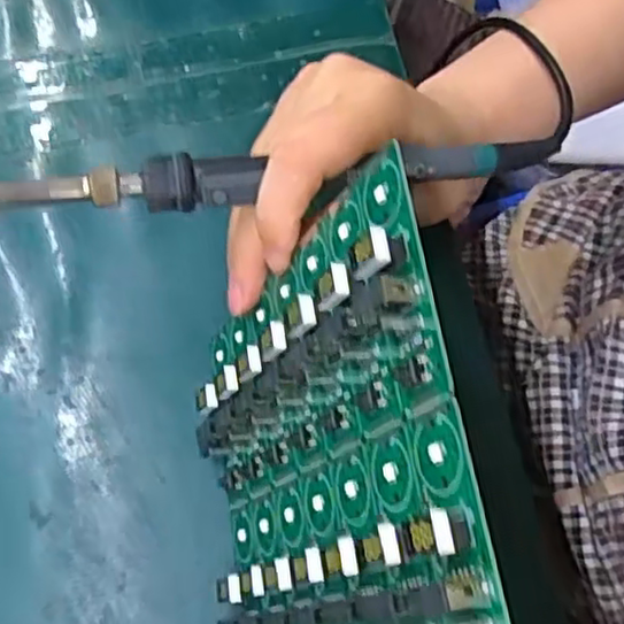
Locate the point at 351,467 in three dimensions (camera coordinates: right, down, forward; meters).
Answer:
(0.011, 0.043, 0.223)

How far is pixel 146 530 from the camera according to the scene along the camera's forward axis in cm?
30.5

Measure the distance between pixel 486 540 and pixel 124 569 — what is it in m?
0.17

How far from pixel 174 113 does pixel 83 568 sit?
0.20 m

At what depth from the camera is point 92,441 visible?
0.32 m

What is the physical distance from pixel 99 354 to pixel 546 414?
22.4 centimetres

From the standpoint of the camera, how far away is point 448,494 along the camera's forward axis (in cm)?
18.2

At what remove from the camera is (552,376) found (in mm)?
411

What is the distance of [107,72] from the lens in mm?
369

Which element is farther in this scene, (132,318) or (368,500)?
(132,318)

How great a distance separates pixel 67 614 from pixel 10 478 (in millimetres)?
55

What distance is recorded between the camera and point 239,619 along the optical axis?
0.890 feet

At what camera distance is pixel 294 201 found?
246 mm

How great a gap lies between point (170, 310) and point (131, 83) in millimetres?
117

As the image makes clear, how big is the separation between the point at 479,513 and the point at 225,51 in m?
0.27

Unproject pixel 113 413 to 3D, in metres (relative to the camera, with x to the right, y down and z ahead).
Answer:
(-0.080, 0.040, 0.319)

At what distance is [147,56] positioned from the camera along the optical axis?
0.37 metres

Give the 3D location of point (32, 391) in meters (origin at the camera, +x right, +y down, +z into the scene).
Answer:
(-0.113, 0.032, 0.321)

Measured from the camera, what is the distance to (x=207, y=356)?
32.0 centimetres
